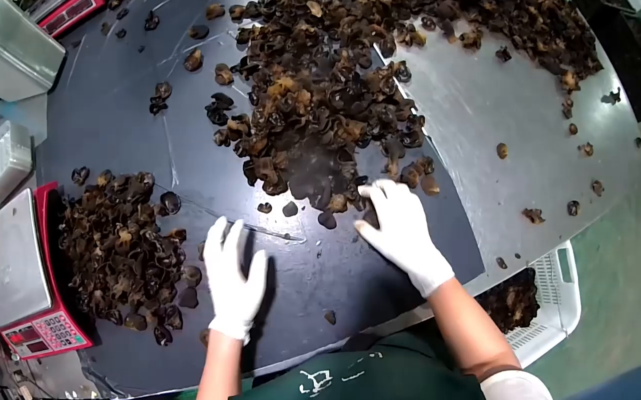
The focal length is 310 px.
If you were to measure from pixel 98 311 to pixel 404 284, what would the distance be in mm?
540

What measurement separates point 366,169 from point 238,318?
291mm

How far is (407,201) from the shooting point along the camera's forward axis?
0.421 meters

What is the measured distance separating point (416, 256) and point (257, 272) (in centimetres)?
20.8

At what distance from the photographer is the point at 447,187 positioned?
18.74 inches

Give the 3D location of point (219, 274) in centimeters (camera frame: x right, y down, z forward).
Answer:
(-13.3, 9.8, 38.2)

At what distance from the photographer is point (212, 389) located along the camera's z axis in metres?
0.329

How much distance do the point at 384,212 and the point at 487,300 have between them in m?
0.699

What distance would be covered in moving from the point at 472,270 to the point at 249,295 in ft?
1.164

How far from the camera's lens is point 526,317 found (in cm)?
82.6

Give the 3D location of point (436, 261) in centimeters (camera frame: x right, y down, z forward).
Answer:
(15.2, 8.0, 37.8)

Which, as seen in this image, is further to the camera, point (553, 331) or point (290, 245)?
point (553, 331)

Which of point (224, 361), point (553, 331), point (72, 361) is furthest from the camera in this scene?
point (553, 331)

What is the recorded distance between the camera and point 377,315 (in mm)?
452

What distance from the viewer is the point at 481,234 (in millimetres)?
470

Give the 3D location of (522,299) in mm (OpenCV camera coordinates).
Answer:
(684, 329, 835)

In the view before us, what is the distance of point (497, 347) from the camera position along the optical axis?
0.310m

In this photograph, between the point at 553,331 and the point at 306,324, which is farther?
the point at 553,331

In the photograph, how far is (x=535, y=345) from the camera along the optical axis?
2.309 feet

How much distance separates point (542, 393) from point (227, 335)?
1.252 ft

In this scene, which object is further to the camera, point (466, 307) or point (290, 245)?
point (290, 245)

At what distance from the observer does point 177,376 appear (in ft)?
1.410

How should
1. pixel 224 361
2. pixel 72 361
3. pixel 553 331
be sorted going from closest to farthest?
pixel 224 361 < pixel 72 361 < pixel 553 331
